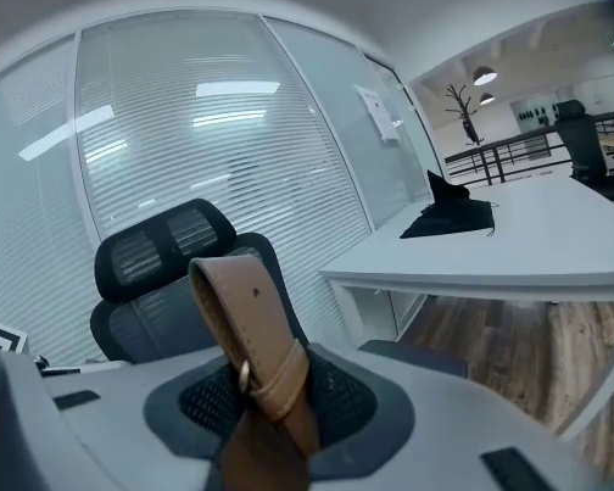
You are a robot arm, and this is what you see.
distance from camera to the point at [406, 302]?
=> approximately 48.0 inches
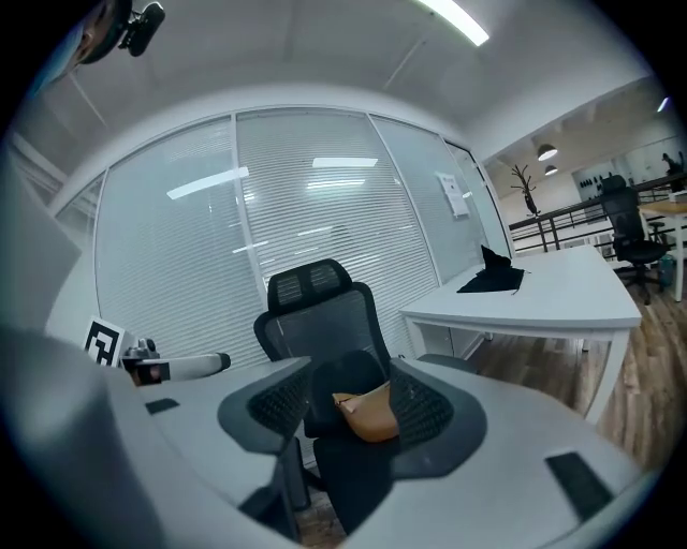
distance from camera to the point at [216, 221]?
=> approximately 25.5 inches
